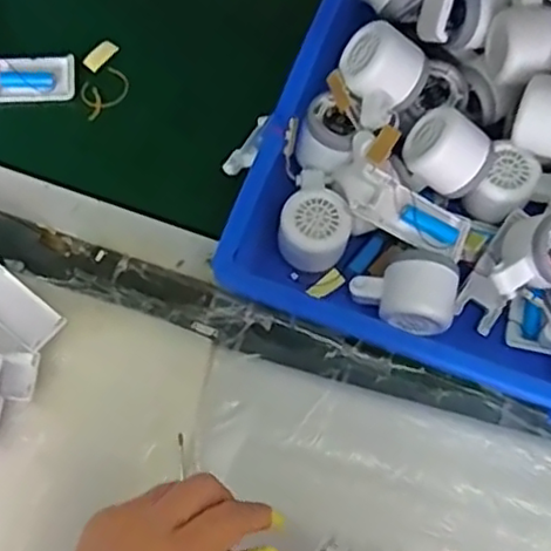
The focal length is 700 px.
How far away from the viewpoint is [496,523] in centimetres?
52.9

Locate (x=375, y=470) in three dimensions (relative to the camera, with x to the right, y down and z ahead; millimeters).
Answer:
(79, 156, 540)

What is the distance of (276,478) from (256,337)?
0.121m

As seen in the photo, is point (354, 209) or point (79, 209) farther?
point (79, 209)

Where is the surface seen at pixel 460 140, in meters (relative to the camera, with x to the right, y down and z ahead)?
(0.144, -0.103, 0.571)

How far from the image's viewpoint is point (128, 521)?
33.1 centimetres

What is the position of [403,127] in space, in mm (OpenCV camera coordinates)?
(107, -122, 614)

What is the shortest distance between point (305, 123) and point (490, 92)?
0.535 feet

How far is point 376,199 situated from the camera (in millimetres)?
568

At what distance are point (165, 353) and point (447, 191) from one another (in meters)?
0.268

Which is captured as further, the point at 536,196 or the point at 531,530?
the point at 536,196

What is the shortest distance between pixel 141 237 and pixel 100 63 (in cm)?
18.2

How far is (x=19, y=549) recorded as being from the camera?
50.7cm

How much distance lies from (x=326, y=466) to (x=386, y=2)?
39.5 centimetres

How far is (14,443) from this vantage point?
53.0 cm

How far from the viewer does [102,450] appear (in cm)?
53.6

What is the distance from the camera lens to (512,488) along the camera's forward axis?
0.543 m

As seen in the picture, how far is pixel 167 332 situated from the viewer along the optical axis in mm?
576

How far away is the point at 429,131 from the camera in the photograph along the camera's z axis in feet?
1.914

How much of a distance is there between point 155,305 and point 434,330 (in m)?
0.234
